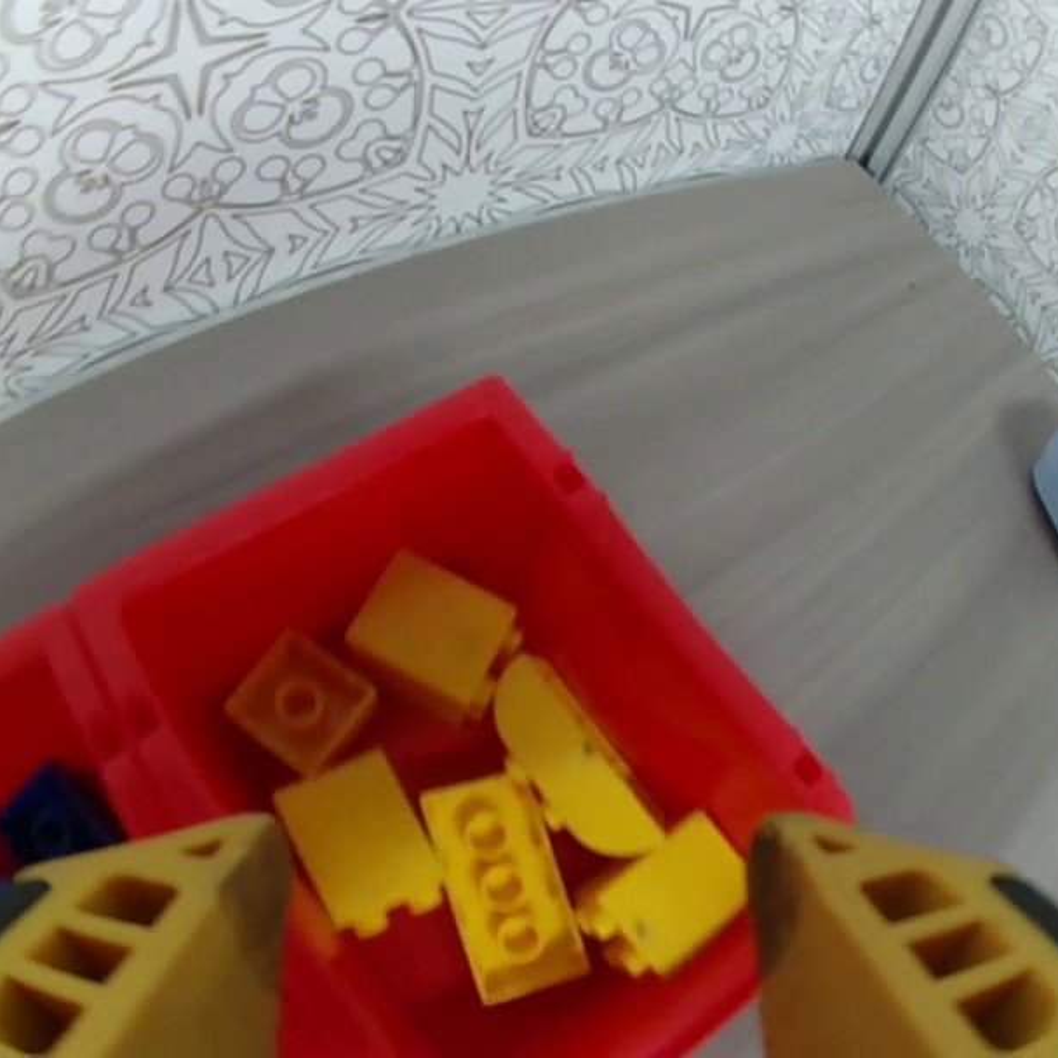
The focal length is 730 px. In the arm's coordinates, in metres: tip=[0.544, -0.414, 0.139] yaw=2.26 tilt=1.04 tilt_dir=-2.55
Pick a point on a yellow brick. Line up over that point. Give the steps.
Yellow brick: pixel (510, 905)
Spot straight below the gripper: (449, 885)
Offset right in the picture ~ 0.017 m
Offset up in the picture ~ -0.006 m
Picture right, in the arm's axes = (cos(yaw), sin(yaw)) = (cos(2.26), sin(2.26)) = (-0.636, 0.772)
Picture up, in the arm's axes = (-sin(yaw), cos(yaw)) = (-0.772, -0.636)
Move = offset right * picture right + offset up * picture up = 0.017 * (-0.636, 0.772) + (-0.006) * (-0.772, -0.636) = (-0.006, 0.017) m
Goal = tip + move = (0.544, -0.414) + (-0.006, 0.017) = (0.538, -0.397) m
Length of the move = sqrt((-0.006)**2 + 0.017**2) = 0.018 m
Lined up already (within 0.02 m)? 0.018 < 0.02, so yes
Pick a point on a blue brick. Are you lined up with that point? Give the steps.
Blue brick: pixel (51, 820)
Spot straight below the gripper: (449, 885)
Offset right in the picture ~ -0.115 m
Offset up in the picture ~ 0.002 m
Picture right, in the arm's axes = (cos(yaw), sin(yaw)) = (cos(2.26), sin(2.26)) = (-0.636, 0.772)
Picture up, in the arm's axes = (-sin(yaw), cos(yaw)) = (-0.772, -0.636)
Move = offset right * picture right + offset up * picture up = -0.115 * (-0.636, 0.772) + 0.002 * (-0.772, -0.636) = (0.072, -0.090) m
Goal = tip + move = (0.544, -0.414) + (0.072, -0.090) = (0.616, -0.504) m
Length of the move = sqrt(0.072**2 + (-0.090)**2) = 0.115 m
Lined up (within 0.02 m)? 0.115 >= 0.02, so no
